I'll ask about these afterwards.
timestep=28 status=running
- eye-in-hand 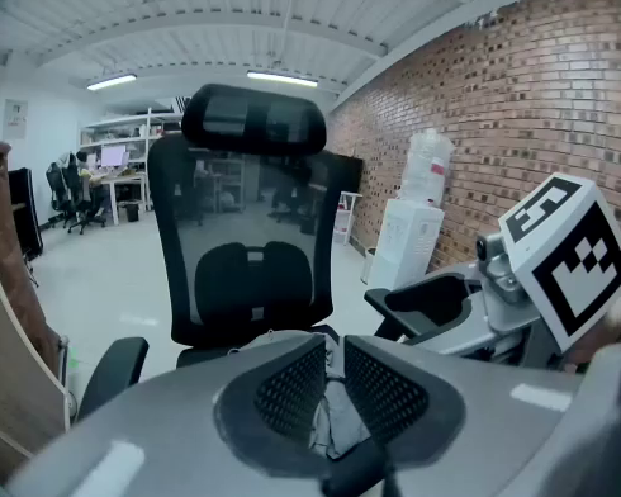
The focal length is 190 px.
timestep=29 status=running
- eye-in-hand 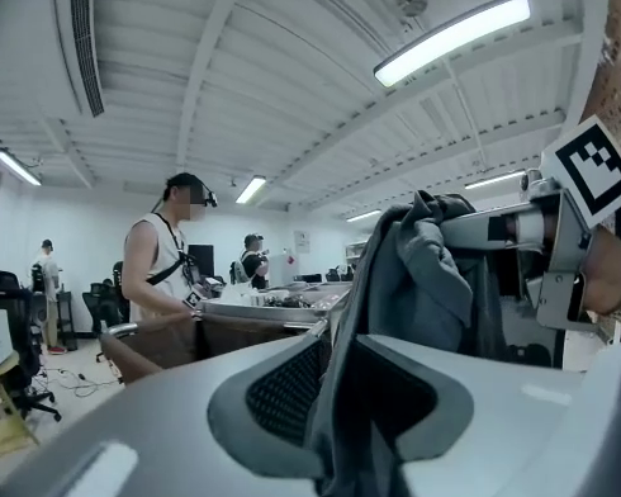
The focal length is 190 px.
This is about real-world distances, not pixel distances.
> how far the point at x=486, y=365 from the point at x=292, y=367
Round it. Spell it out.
eight centimetres
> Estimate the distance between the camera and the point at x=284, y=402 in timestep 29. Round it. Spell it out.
seven centimetres
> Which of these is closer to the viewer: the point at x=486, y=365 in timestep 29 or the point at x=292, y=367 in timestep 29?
the point at x=486, y=365 in timestep 29
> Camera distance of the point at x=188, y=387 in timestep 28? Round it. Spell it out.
six centimetres
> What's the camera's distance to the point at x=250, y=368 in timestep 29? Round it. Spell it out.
six centimetres
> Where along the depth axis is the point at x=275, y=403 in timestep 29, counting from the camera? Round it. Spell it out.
seven centimetres
